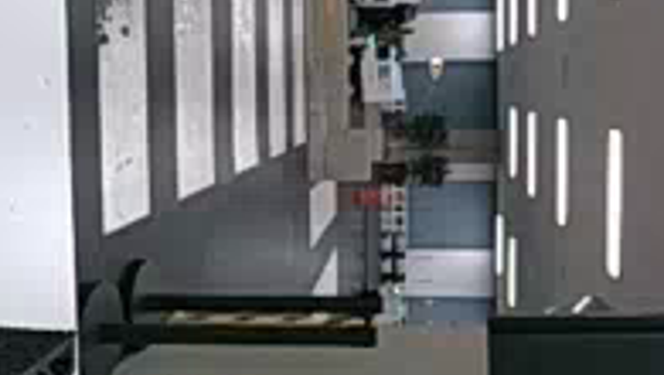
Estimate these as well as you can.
Please tell me the depth of the spot at pixel (168, 18) as seen from the camera. Use m.

approximately 2.97 meters

Which object, the spot at pixel (117, 199) or the spot at pixel (577, 277), has more distance to the camera?

the spot at pixel (577, 277)

The spot at pixel (148, 141) — depth? Use m.

approximately 2.78 meters

How far into the scene is the spot at pixel (614, 110), counting from the camera? Use m.

approximately 6.22 meters

